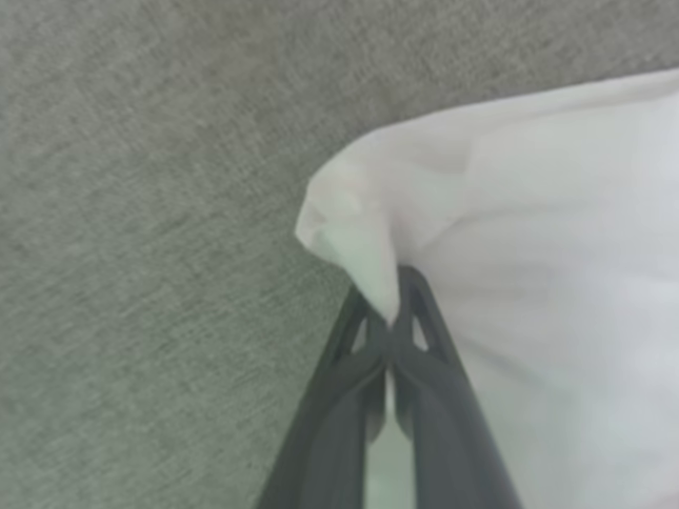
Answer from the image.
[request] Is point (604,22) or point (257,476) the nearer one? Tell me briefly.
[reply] Point (604,22) is nearer the lens.
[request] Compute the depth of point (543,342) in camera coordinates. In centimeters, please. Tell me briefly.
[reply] It's roughly 10.5 cm from the lens.
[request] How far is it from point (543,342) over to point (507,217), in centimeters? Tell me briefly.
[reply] 2.9 cm
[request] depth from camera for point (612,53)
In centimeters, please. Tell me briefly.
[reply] It's about 9.5 cm away.
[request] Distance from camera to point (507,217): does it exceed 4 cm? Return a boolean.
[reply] True
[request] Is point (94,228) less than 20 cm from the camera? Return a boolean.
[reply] True
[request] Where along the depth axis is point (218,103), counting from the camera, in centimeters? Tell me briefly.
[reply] Point (218,103) sits about 10.4 cm away.
